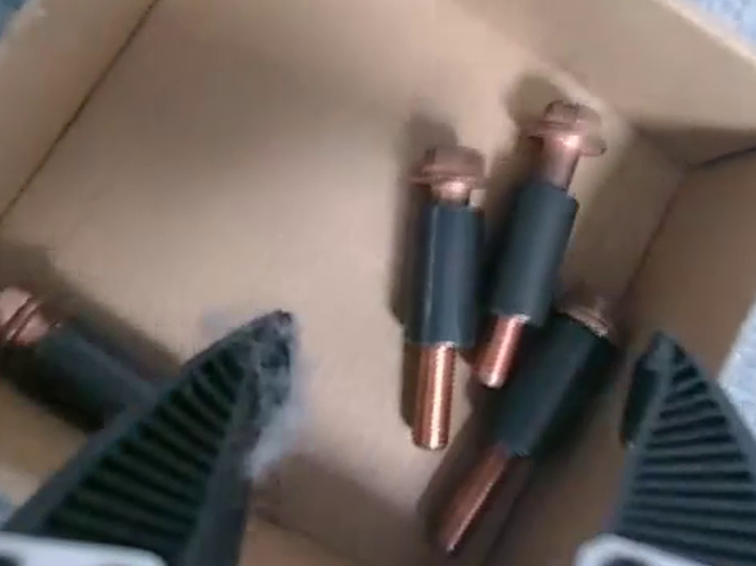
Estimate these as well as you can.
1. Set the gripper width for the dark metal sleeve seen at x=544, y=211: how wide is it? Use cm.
It's about 1.5 centimeters across.
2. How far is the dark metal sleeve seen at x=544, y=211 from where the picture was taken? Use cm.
18.7 centimeters or so.
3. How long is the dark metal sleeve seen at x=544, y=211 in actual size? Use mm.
I'd guess 35 millimeters.
